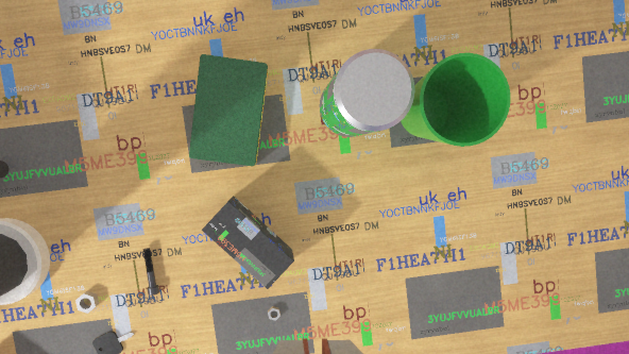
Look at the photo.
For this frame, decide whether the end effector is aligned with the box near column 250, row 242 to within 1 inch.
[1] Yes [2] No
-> 2
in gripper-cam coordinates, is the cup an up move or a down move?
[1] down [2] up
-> 2
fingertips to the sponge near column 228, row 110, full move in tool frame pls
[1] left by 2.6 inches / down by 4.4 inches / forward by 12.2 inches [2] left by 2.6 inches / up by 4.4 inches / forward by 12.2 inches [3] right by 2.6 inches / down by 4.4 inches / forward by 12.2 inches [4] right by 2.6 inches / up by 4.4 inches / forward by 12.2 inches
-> 2
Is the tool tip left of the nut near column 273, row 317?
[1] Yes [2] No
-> 2
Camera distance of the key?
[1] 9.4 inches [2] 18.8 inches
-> 2
